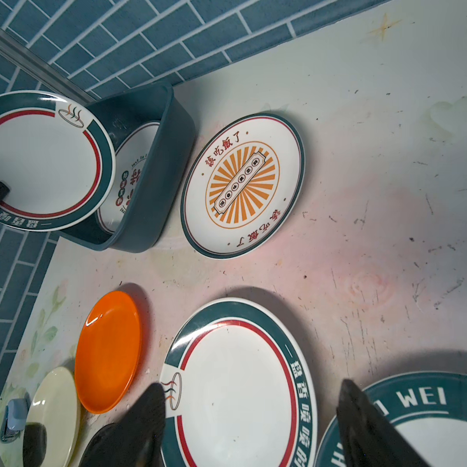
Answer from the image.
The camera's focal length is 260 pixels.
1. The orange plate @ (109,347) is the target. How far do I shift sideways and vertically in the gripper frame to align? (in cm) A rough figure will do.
20 to the left / 21 down
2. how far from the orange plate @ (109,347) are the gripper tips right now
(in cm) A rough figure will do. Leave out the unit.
37
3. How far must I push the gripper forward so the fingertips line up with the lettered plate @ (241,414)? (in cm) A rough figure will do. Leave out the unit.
10
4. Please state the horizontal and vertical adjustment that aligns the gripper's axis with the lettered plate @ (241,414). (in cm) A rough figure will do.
0 to the left / 17 down
